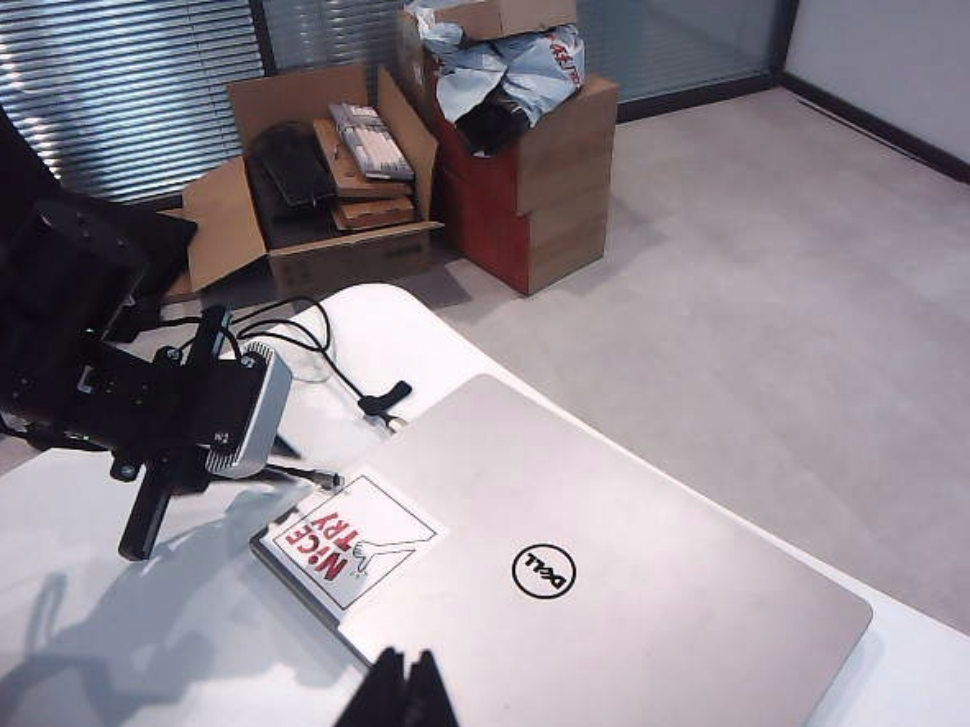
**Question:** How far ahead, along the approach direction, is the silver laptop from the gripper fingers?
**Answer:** 24.3 cm

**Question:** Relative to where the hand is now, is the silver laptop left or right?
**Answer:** right

